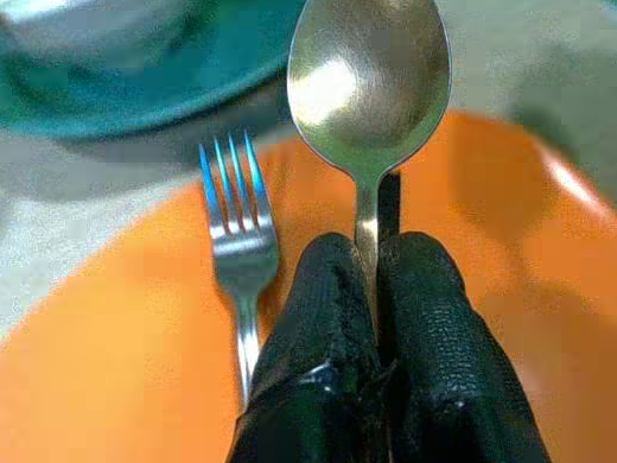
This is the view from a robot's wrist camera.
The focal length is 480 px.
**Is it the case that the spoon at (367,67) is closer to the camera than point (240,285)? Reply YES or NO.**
YES

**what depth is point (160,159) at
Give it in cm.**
22.4 centimeters

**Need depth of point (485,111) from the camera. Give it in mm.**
215 millimeters

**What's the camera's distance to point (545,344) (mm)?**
147 millimeters

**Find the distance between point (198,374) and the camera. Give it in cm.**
16.3 centimeters

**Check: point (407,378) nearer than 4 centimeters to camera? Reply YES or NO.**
NO

